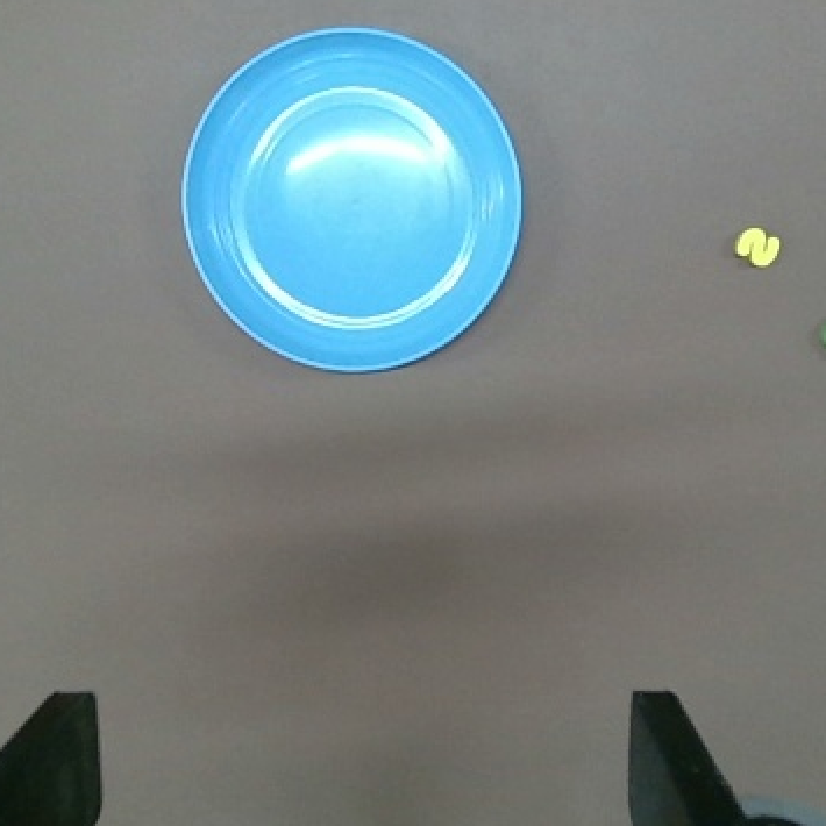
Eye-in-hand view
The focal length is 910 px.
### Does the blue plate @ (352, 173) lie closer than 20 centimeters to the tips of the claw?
No

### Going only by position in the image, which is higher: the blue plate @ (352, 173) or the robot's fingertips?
The blue plate @ (352, 173)

